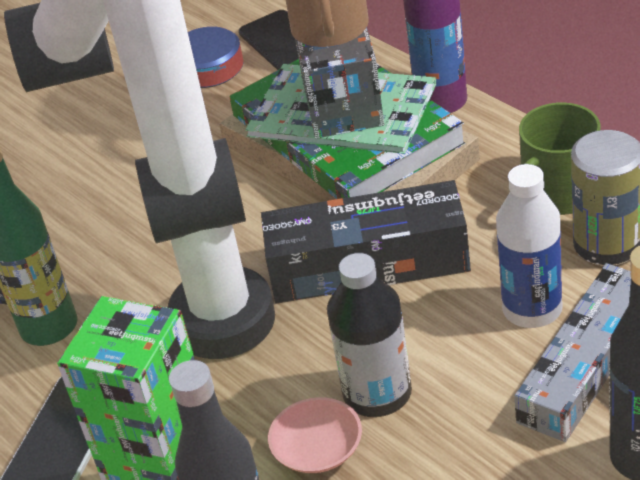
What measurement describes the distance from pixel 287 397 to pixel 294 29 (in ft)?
1.273

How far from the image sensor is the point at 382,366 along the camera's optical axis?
124.5 centimetres

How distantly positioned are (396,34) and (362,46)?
4.663ft

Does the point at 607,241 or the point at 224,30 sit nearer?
the point at 607,241

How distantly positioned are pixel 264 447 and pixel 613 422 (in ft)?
1.020

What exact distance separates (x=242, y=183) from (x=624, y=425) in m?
0.560

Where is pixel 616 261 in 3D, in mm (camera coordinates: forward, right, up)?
(1381, 286, -21)

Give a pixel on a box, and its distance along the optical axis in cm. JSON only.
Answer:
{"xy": [575, 360], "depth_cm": 125.5}

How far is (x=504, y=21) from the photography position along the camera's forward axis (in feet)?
9.287

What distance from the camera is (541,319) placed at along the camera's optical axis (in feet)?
4.383

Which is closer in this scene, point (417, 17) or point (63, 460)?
point (63, 460)

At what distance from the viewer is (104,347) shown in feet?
3.606

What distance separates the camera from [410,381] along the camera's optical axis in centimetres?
129.8

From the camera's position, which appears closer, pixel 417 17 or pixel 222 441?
pixel 222 441

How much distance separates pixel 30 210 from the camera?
132.9cm

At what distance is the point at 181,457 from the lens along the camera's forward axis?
3.547 feet

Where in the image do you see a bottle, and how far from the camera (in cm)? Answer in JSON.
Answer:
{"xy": [529, 251], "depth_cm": 127.7}

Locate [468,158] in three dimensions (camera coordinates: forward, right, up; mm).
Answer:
(1516, 157, 86)

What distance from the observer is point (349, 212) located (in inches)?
55.22
